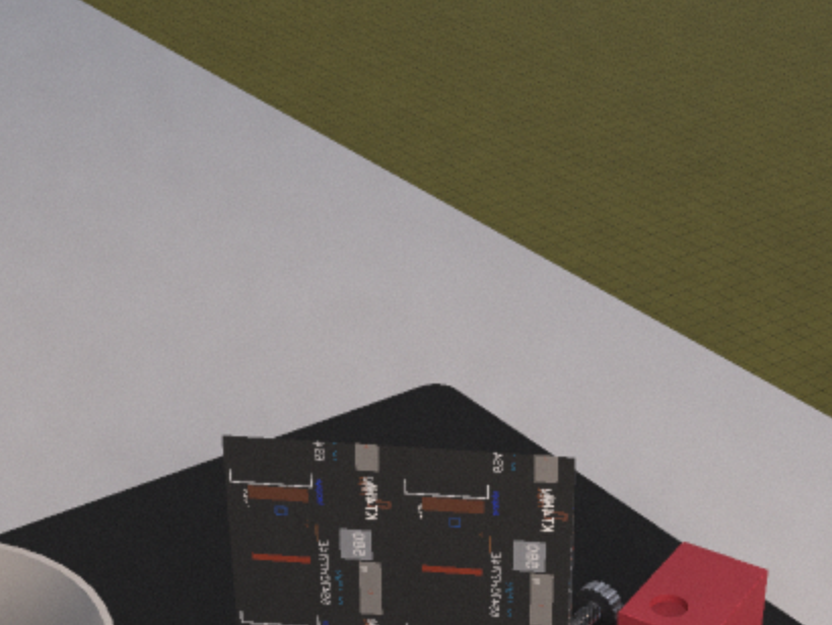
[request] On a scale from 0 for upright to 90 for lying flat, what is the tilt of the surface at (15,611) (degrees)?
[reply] 1 degree
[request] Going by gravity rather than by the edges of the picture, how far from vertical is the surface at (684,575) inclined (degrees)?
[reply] 90 degrees
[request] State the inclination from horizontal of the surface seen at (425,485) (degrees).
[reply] 90 degrees
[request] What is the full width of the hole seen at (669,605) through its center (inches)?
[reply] 0.7 inches
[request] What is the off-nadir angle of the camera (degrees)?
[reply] 63 degrees
